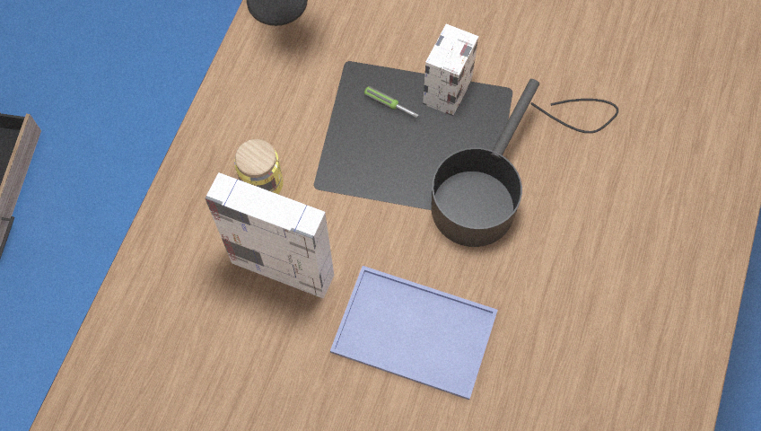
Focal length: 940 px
- the screwdriver at pixel (386, 101) camera range: 1.94 metres.
- the jar at pixel (258, 165) camera distance: 1.77 metres.
- estimated depth of the box at pixel (450, 69): 1.81 metres.
- direct distance the jar at pixel (258, 165)–the box at pixel (450, 69): 0.41 metres.
- depth to the spot at pixel (220, 156): 1.91 metres.
- the spot at pixel (323, 319) camera distance: 1.77 metres.
- greater camera distance (the spot at pixel (473, 222), the spot at pixel (182, 91)): The spot at pixel (182, 91).
- the spot at pixel (175, 388) distance to camera: 1.72 metres.
